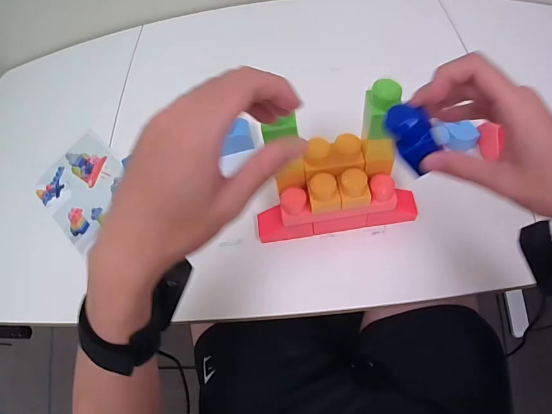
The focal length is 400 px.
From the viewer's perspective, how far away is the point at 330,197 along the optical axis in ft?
1.354

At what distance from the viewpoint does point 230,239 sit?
0.489 metres

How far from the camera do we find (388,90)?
0.330m

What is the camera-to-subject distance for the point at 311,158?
0.408m

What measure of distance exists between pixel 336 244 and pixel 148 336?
0.274 meters

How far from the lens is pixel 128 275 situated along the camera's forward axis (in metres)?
0.226

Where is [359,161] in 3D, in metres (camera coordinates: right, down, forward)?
(0.087, -0.049, 0.411)

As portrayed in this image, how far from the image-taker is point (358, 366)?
47.7cm

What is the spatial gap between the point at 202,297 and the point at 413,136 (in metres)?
0.335

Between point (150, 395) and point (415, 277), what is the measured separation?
1.090 feet

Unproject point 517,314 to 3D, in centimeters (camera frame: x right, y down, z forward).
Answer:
(76.4, 32.8, 105.1)

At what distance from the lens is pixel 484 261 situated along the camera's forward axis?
443 millimetres

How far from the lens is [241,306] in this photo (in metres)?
0.481

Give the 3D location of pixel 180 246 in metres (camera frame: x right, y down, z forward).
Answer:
(-0.056, 0.022, 0.226)

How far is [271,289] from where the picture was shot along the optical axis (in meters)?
0.480
